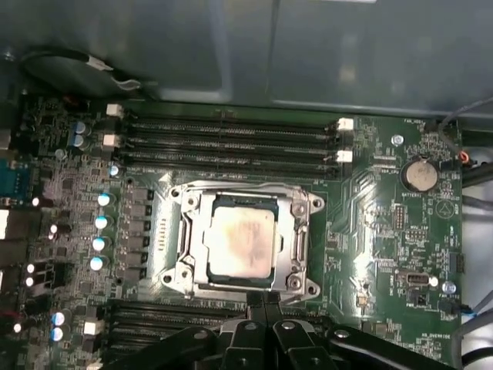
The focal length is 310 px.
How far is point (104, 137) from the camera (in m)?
0.190
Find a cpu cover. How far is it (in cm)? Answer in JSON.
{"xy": [298, 246], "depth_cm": 19.3}
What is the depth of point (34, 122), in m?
0.211
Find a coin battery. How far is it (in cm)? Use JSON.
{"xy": [420, 175], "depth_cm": 19.6}
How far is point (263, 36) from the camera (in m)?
0.133
